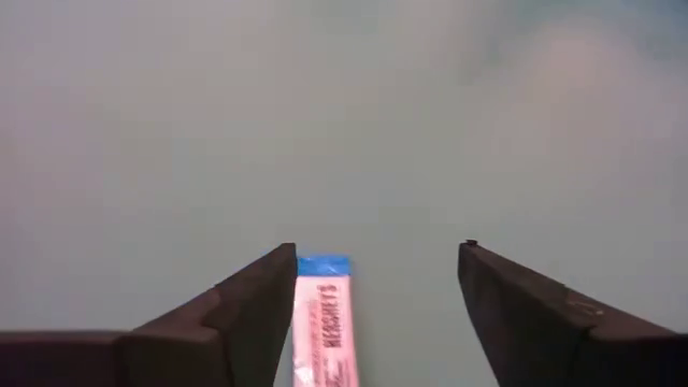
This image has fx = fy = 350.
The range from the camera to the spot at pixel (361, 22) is 0.315m.
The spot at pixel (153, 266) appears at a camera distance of 0.175m.
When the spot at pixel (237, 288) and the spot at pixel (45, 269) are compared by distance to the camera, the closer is the spot at pixel (237, 288).
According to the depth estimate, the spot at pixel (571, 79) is 0.333m from the camera.
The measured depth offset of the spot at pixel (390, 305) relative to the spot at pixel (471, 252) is 0.089m.
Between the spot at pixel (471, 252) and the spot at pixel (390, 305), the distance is 0.099m.
